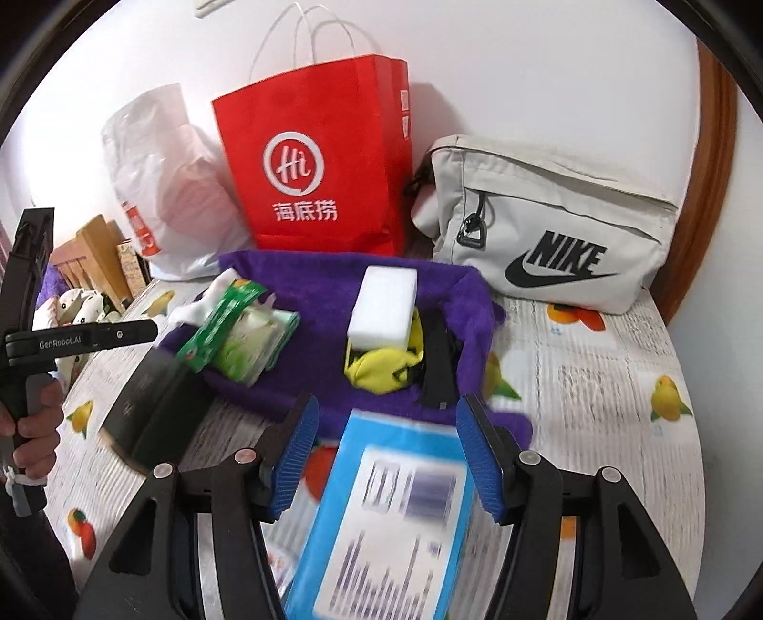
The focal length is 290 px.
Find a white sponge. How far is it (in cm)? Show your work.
Pixel: (382, 311)
Edges: (355, 304), (412, 313)
Size in the image = √((412 − 355)² + (313 − 304)²) = 58 px
Real size ≈ 5.1 cm
Depth = focal length × real size ÷ size in the image = 290 × 5.1 ÷ 58 = 25.5 cm
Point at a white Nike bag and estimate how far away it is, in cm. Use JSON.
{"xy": [549, 224], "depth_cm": 26.3}
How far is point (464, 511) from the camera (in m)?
0.14
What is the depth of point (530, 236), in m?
0.28
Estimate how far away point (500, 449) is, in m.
0.08
